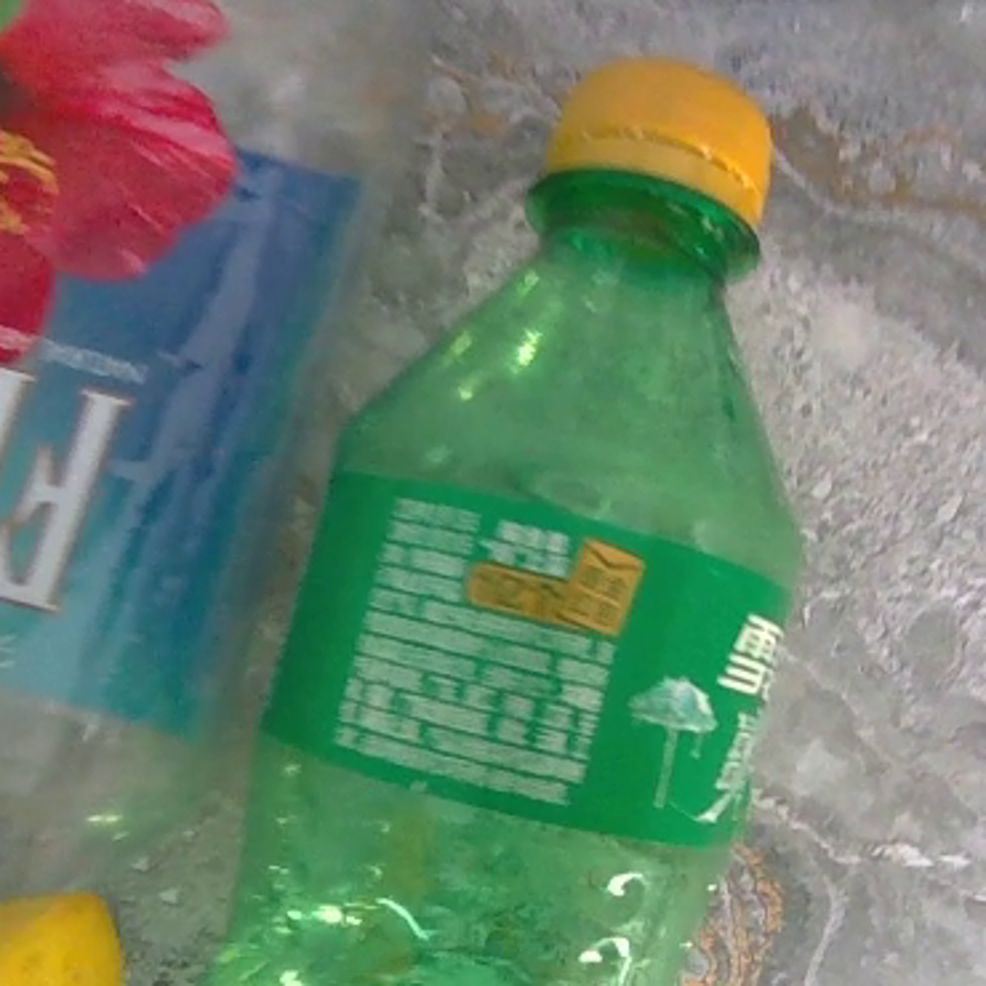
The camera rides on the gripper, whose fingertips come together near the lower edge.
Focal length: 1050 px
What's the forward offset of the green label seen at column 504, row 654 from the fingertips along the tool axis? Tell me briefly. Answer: Approximately 2 cm.
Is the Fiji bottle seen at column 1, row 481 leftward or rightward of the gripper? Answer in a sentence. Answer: For the Fiji bottle seen at column 1, row 481, it's left.
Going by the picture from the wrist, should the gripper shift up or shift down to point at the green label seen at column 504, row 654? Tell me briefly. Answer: Should be up.
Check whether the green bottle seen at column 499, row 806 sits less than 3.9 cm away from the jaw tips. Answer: yes
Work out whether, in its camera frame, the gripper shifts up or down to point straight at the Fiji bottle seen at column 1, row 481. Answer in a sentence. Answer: It has to go up to point at the Fiji bottle seen at column 1, row 481.
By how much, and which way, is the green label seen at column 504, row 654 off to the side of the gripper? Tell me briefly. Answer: About 1 cm to the left, I think.
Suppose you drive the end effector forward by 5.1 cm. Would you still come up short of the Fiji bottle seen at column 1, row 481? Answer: no
